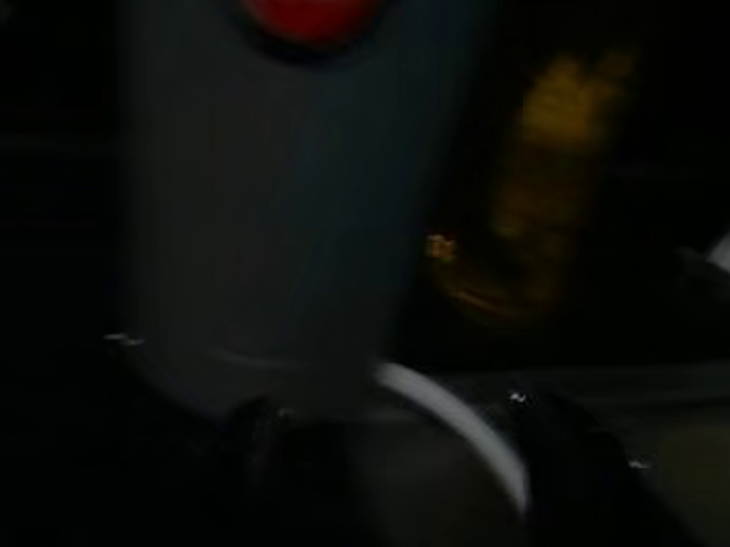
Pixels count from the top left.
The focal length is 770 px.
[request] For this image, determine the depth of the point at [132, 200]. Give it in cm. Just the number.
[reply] 23.4
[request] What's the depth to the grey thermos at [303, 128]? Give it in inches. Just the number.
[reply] 8.1
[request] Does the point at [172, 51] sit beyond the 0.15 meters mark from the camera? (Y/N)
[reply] Y
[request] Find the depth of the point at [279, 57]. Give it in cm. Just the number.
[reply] 19.4
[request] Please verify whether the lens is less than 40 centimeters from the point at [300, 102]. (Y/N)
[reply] Y
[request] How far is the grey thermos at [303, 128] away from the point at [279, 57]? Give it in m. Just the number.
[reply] 0.020
